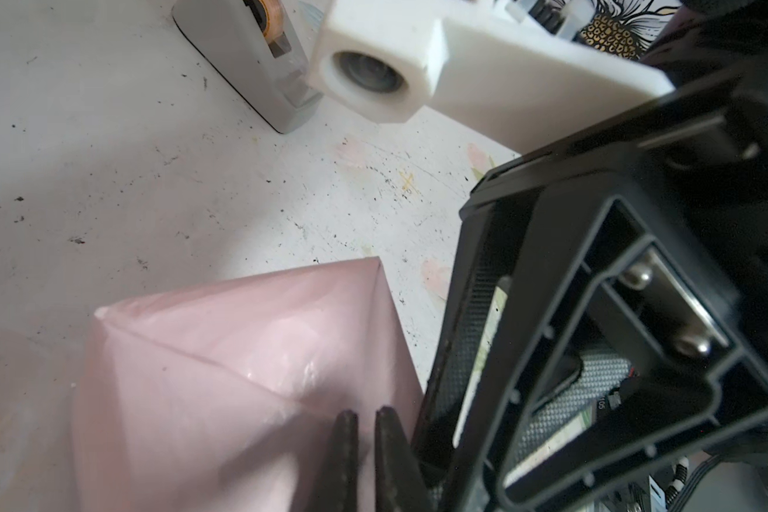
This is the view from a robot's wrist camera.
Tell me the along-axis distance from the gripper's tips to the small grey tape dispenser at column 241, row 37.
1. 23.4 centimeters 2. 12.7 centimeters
1
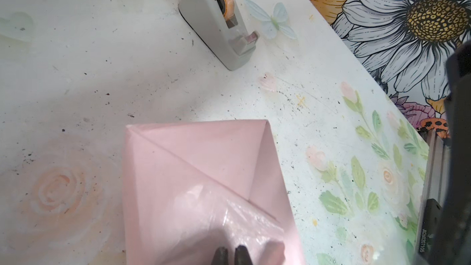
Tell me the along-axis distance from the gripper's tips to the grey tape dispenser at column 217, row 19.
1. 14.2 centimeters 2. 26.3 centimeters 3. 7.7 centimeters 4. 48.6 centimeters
2
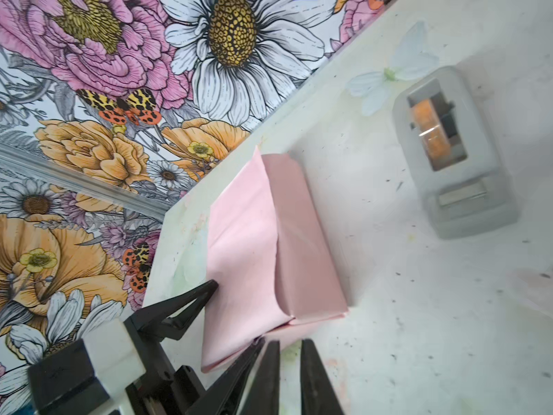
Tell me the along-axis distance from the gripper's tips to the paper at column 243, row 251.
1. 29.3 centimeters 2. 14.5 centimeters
2
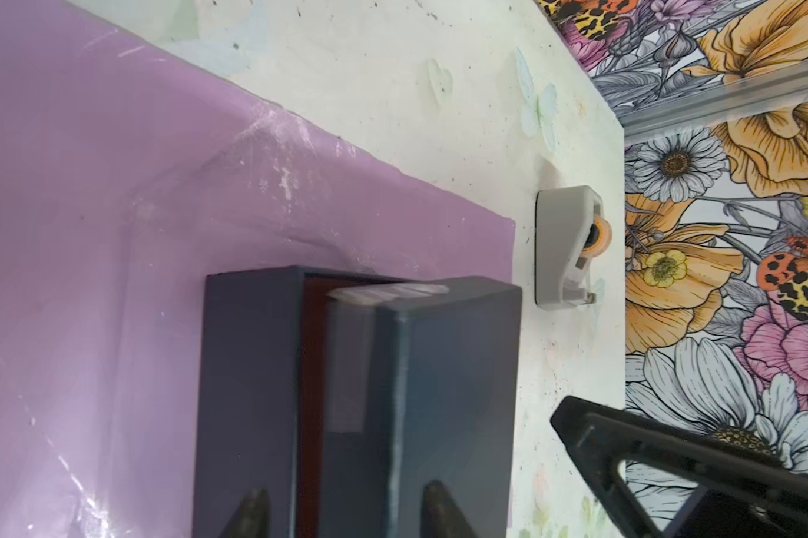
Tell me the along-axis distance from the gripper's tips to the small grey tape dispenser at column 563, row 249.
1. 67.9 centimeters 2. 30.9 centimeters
2
